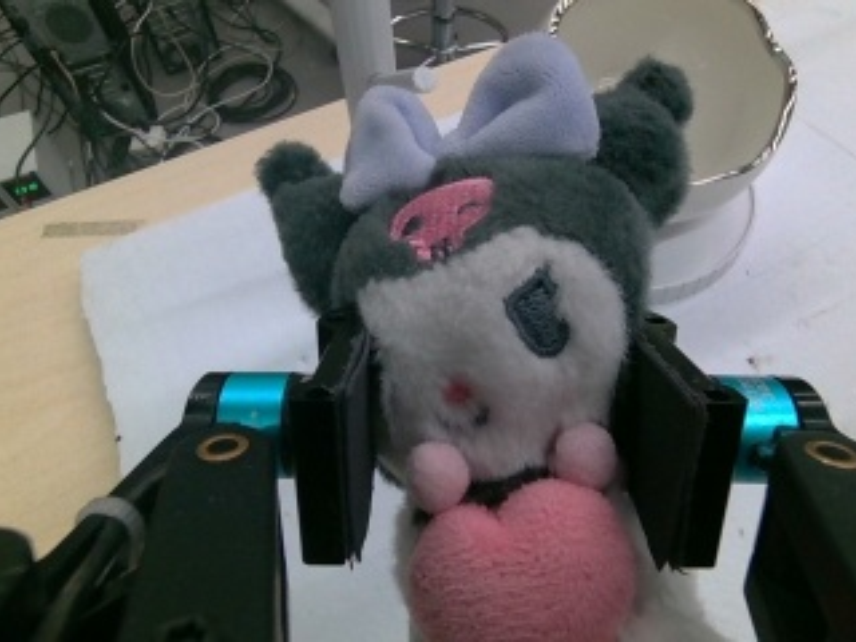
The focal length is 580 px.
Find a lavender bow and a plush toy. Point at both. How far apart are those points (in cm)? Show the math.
Lavender bow: pixel (530, 116), depth ≈ 8.5 cm
Plush toy: pixel (474, 234), depth ≈ 8.1 cm
Offset in the image plane ≈ 2.0 cm
Depth offset = 8.5 - 8.1 = 0.4 cm
Distance = √(offset in the image plane² + depth offset²) = √(2.0² + 0.4²) = 2.0 cm
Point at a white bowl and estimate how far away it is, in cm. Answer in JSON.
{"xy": [702, 33], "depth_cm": 31.3}
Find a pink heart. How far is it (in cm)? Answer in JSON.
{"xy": [522, 568], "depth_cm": 7.1}
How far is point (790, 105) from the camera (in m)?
0.28
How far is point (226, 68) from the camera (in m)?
1.51
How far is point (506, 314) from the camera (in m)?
0.08
